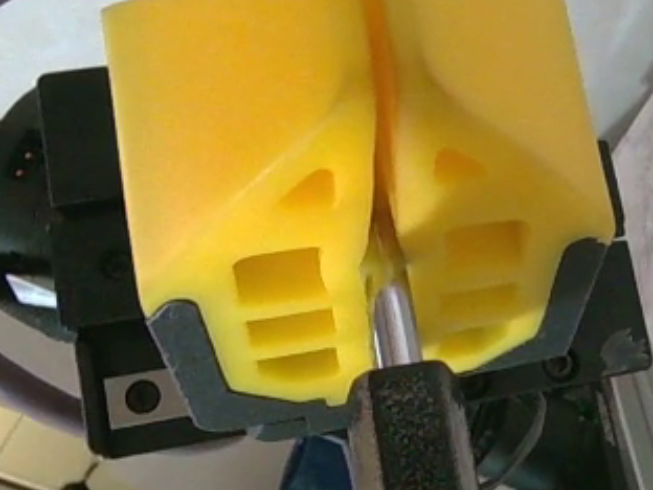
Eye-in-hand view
**Depth check: is pixel (212, 168) in front of the visible screw at (141, 392) from the camera's point of view?**
yes

**what depth is pixel (32, 457) at**
about 347.7 centimetres

**Now find how far pixel (32, 457) is from the visible screw at (141, 392).**
about 362.1 centimetres

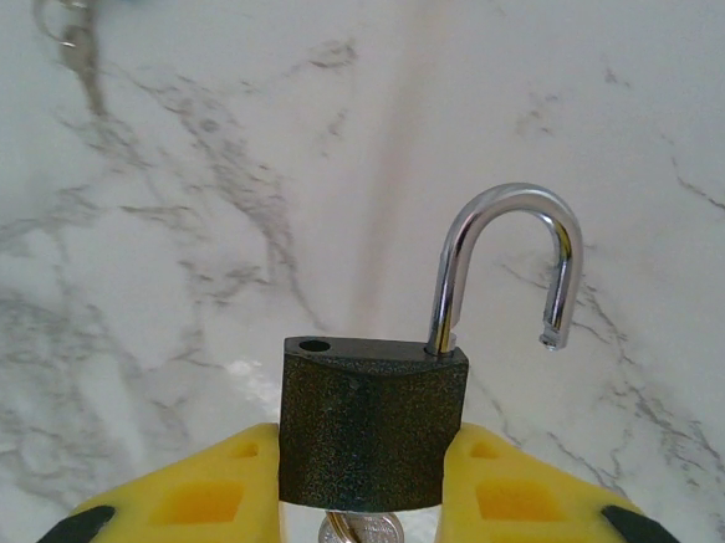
**Depth check: is the black padlock at (373, 426) in front of the silver key at (86, 59) from the camera's point of view?**
yes

**what depth is pixel (470, 323) at**
about 13.3 centimetres

**Now find how far the silver key at (86, 59) is from the black padlock at (373, 426).**
about 15.7 centimetres

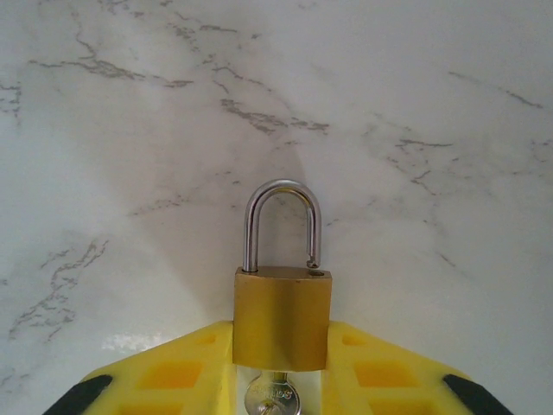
**what depth is the marble worktop at (415, 104) at**
about 8.8 centimetres

**Now find how far the silver key at (271, 399) is from the brass padlock at (281, 316).**
about 2.7 centimetres

